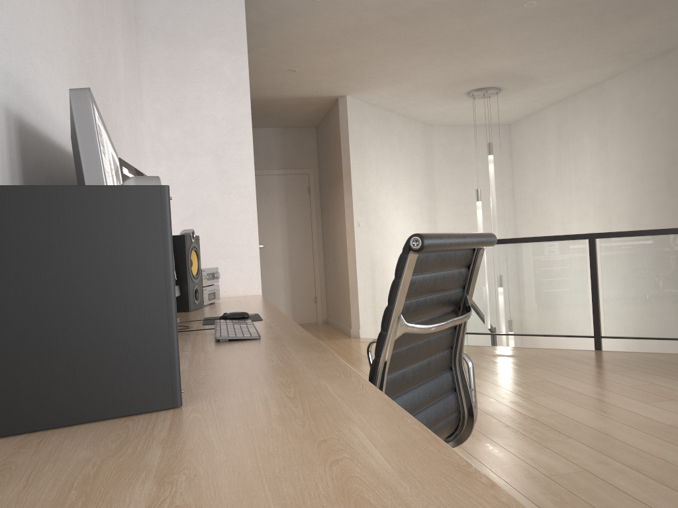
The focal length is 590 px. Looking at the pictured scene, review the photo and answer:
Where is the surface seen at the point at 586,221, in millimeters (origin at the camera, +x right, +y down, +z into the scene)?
(2950, -383, 7004)

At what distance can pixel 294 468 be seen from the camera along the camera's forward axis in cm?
59

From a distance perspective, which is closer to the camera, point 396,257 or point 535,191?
point 396,257

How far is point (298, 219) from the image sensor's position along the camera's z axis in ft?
26.3

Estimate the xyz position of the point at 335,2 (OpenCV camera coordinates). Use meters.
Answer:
(-0.03, -1.75, 4.09)

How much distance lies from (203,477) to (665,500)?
213 centimetres

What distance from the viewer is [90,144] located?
1031 millimetres

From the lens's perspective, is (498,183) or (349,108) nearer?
(349,108)

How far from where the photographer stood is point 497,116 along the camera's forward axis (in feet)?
26.5

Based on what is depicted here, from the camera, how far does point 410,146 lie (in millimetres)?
7820

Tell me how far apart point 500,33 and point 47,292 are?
4819mm

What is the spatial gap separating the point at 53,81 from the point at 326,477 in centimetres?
126

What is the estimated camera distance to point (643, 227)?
607 centimetres

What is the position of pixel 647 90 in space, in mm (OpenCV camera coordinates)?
(3106, -1641, 5905)

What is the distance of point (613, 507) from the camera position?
6.84ft

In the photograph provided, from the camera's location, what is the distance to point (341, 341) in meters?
6.34

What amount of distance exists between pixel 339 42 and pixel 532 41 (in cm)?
170

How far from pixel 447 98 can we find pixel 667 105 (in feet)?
7.52

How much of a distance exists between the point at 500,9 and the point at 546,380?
8.93ft

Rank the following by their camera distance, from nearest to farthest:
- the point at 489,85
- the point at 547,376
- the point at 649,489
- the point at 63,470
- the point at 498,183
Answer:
the point at 63,470 < the point at 649,489 < the point at 547,376 < the point at 489,85 < the point at 498,183

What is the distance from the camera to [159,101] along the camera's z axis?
3237 mm

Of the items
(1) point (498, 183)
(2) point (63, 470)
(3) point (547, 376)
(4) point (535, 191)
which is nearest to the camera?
(2) point (63, 470)
